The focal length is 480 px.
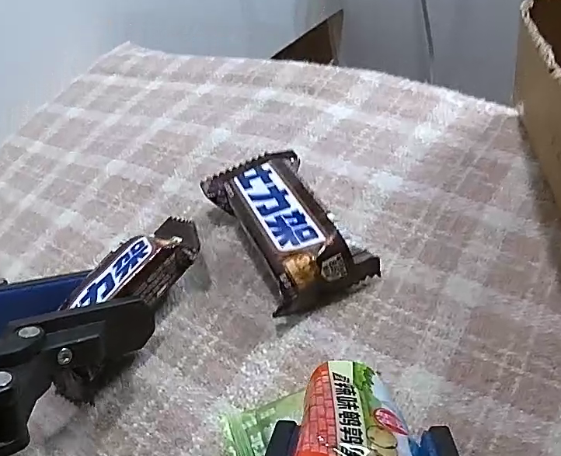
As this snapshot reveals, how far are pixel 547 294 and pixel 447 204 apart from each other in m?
0.05

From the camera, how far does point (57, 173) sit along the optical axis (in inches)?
10.49

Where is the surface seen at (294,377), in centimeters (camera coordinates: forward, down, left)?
(14.3, 4.6, -0.4)

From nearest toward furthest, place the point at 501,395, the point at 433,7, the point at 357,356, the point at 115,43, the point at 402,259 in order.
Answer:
the point at 501,395 → the point at 357,356 → the point at 402,259 → the point at 115,43 → the point at 433,7

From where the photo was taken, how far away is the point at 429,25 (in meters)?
0.61

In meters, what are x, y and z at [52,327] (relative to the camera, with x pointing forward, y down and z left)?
(0.131, 0.027, 0.070)

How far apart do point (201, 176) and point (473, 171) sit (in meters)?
0.12

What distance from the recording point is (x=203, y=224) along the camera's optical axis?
0.661ft

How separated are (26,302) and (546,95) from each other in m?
0.20

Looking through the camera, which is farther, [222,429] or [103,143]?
[103,143]

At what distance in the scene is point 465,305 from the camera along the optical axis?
14.6cm

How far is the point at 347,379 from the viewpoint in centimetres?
11.8

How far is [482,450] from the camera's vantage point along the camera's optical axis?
0.11m

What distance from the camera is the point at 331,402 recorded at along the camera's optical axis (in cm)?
11.0

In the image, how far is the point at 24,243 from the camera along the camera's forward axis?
0.23 meters

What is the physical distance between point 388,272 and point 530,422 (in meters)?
0.07

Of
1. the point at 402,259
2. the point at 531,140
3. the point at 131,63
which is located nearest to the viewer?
the point at 402,259

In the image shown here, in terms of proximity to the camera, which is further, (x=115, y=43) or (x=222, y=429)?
(x=115, y=43)

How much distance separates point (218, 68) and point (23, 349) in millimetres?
232

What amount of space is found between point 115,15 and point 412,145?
0.33 metres

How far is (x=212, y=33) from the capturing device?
501 millimetres

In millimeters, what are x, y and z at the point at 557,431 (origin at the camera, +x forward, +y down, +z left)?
(110, 56, -78)

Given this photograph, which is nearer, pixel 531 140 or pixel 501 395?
pixel 501 395
